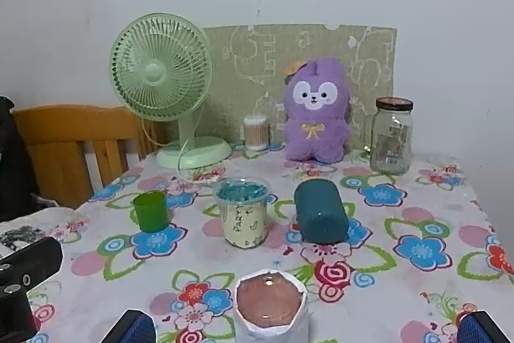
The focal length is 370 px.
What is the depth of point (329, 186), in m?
0.53
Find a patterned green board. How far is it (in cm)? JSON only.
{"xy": [356, 55], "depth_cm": 75.0}
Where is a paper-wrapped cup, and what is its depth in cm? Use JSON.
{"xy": [273, 322], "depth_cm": 27.6}
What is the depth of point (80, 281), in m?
0.41
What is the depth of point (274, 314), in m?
0.28
